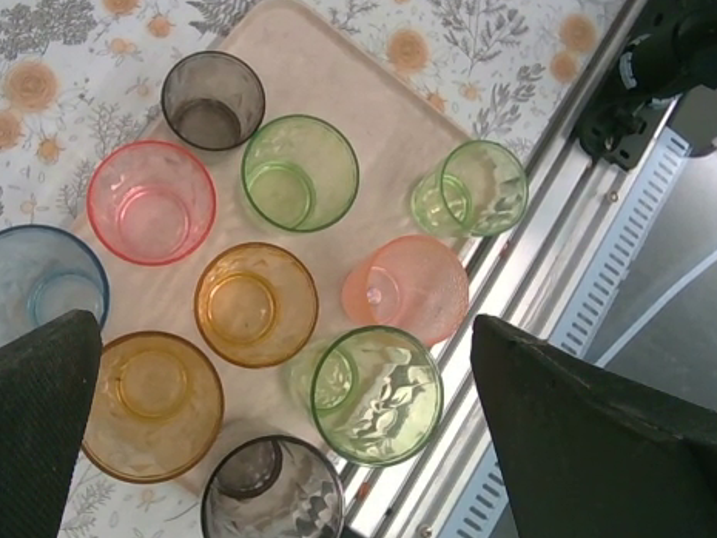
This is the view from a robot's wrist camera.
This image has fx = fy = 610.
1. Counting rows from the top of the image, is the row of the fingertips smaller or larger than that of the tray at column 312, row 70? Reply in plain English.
The row number is larger for the fingertips.
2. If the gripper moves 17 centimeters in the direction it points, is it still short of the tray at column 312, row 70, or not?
yes
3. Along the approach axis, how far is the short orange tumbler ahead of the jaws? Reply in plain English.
About 18.6 centimeters.
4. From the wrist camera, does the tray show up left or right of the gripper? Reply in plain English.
Going by the photo, right.
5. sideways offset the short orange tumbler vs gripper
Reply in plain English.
That's 9.4 centimeters to the right.
